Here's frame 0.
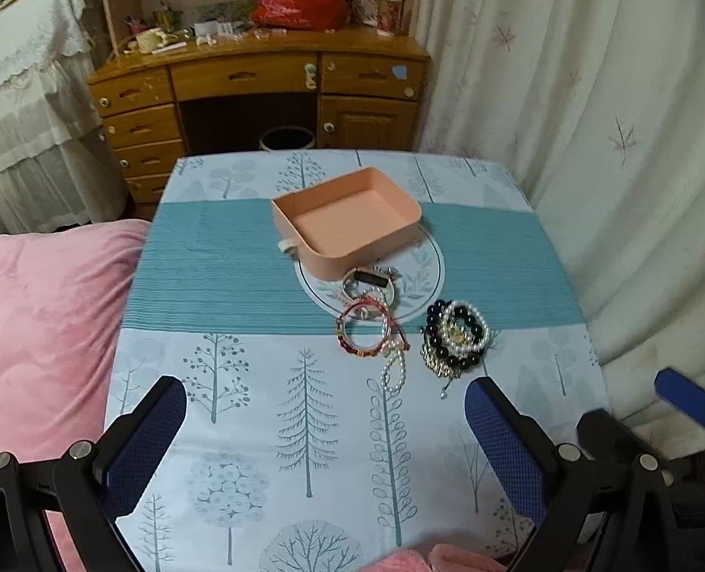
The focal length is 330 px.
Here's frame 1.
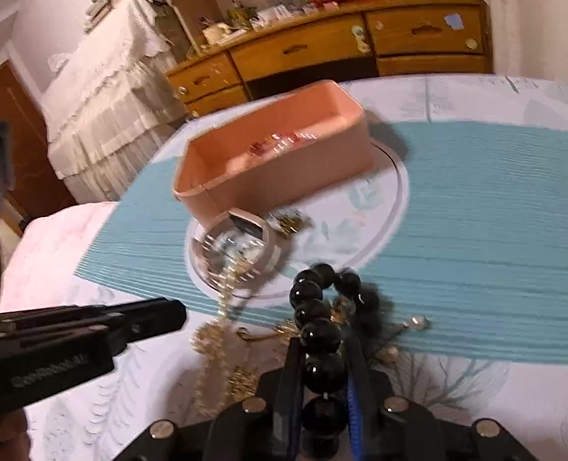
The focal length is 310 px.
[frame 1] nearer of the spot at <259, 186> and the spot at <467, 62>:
spot at <259, 186>
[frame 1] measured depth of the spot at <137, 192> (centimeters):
43
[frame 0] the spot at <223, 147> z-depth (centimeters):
138
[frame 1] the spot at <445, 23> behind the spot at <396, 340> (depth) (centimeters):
47
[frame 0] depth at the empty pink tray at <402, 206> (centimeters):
48
